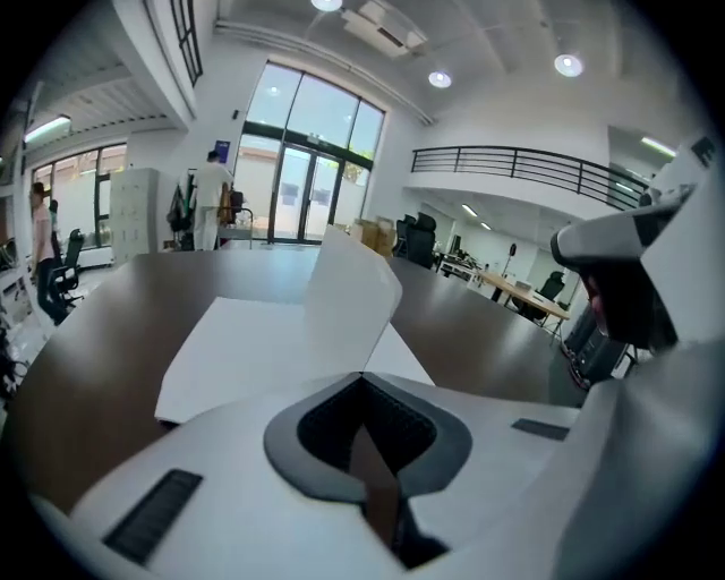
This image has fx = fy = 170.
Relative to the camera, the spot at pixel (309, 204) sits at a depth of 413.9 centimetres.
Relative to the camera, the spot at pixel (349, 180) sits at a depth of 443.7 centimetres.
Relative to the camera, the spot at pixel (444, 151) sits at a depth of 397.1 centimetres.
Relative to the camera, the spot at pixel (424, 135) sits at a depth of 436.7 centimetres.
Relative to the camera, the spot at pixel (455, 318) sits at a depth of 39.2 centimetres.
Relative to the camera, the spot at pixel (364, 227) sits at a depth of 414.1 centimetres.
